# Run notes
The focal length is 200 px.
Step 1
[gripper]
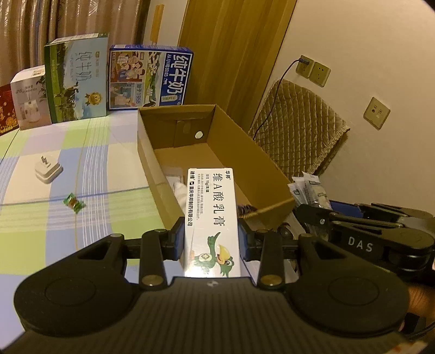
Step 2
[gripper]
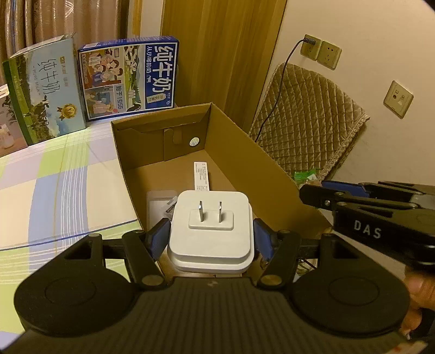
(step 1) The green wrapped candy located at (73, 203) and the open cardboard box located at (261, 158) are 15.8 in apart.
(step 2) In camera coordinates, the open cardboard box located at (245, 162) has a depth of 14.7 in.
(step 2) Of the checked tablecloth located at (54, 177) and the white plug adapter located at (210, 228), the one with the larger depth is the checked tablecloth.
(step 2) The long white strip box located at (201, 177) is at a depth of 15.1 in.
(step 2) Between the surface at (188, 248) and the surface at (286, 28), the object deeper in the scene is the surface at (286, 28).
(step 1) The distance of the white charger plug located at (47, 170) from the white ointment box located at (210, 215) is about 17.0 in.
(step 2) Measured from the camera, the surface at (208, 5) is 19.6 in away.
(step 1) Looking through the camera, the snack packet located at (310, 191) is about 7.8 in away.
